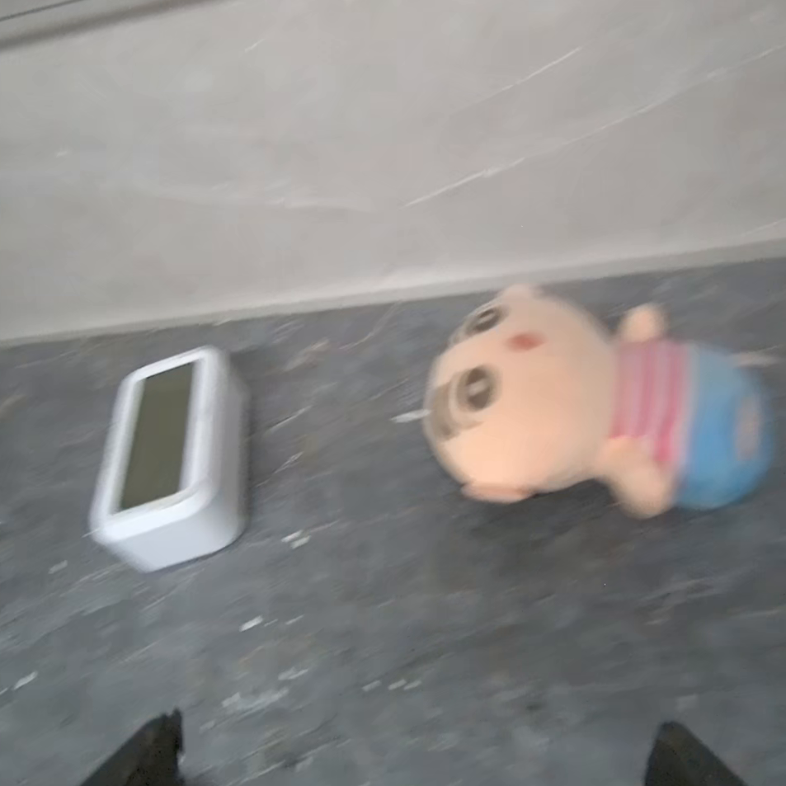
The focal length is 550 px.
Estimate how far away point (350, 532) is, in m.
0.342
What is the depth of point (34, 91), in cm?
41.1
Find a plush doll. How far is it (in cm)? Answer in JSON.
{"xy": [557, 405], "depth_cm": 26.8}
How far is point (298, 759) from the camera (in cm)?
27.0
